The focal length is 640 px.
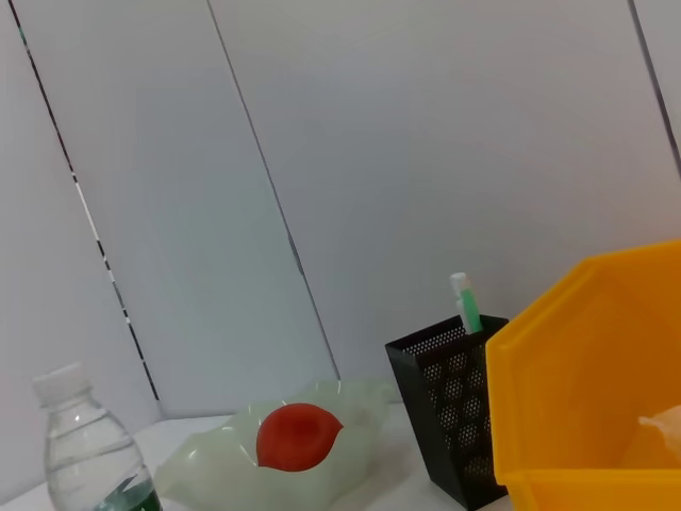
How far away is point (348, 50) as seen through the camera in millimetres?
613

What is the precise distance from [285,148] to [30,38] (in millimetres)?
509

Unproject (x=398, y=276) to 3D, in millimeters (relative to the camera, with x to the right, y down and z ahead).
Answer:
(51, 19, 647)

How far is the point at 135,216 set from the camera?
35.68 inches

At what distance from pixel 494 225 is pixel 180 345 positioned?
53.5cm

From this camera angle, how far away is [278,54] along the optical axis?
66.8 centimetres

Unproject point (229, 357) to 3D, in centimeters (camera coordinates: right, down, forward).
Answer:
(-15.7, 13.3, 85.9)

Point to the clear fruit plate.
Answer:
(208, 466)

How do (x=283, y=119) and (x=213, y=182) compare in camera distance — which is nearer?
(x=283, y=119)

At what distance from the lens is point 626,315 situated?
1.555 ft

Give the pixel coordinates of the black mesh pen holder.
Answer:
(447,421)

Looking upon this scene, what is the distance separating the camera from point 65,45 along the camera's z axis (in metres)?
0.899

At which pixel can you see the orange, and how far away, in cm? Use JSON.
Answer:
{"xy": [299, 434], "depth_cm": 54.3}

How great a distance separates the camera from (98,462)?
16.01 inches

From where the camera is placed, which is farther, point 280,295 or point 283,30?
point 280,295

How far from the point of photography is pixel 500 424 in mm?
339

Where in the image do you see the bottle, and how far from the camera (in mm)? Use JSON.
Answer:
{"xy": [90, 452], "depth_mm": 406}

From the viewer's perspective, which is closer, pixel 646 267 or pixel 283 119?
pixel 646 267

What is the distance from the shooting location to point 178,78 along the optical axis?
2.539 feet

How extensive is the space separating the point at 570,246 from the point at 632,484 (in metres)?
0.273

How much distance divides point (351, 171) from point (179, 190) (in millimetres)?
286
